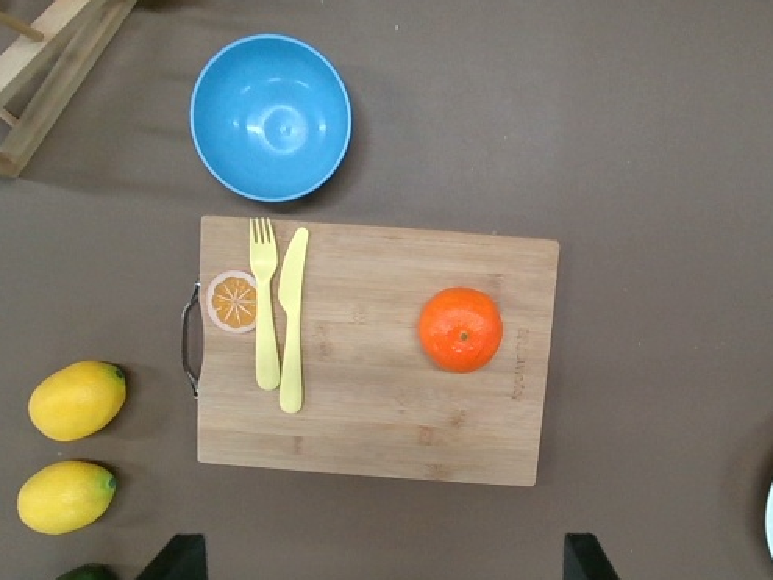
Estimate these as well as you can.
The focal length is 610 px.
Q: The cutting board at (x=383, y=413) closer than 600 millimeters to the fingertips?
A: yes
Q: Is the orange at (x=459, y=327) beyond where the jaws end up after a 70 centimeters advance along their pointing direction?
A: no
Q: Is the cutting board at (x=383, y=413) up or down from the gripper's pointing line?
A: down
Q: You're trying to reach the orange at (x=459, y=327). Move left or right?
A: right
